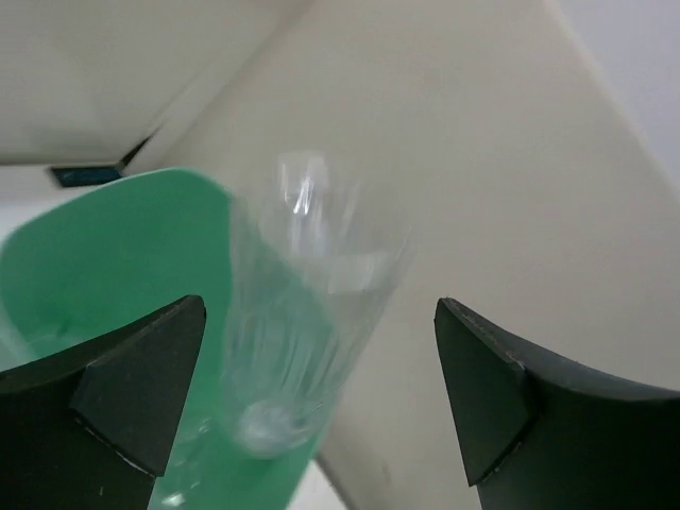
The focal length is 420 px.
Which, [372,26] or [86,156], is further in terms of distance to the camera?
[86,156]

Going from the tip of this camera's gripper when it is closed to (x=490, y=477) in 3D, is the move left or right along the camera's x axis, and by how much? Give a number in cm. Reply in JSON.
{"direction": "right", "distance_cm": 4.2}

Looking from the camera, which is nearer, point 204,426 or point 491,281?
point 204,426

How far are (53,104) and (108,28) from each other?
0.382ft

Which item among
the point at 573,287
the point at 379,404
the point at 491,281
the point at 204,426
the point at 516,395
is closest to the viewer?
the point at 516,395

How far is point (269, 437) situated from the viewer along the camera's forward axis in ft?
1.02

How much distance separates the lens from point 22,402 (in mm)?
66

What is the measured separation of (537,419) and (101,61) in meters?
0.53

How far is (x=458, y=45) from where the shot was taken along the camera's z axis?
18.27 inches

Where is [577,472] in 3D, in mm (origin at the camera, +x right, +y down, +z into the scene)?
(37, 32, 62)

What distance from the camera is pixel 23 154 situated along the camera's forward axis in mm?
494

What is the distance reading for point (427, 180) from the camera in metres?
0.52

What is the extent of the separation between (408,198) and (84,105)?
40.7 cm

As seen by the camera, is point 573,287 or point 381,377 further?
point 381,377

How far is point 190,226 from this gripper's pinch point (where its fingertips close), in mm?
238

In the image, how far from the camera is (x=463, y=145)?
488mm

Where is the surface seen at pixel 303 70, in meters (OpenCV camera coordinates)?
(-0.037, -0.246, 0.543)

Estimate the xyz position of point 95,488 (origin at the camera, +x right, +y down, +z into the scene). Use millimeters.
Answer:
(-49, 48, 86)

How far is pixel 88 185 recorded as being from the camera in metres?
0.55

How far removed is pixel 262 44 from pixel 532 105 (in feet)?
1.15

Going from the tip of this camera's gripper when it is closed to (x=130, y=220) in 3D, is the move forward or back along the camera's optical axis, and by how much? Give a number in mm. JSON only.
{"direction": "forward", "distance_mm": 169}

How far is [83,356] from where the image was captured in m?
0.09

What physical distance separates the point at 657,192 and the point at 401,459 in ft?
1.59

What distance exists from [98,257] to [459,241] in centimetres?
39.3

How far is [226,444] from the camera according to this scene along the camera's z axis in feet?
1.16

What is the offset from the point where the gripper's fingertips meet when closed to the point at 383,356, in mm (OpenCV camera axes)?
(79, 124, 454)

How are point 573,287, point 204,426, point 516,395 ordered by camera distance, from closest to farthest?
point 516,395, point 204,426, point 573,287
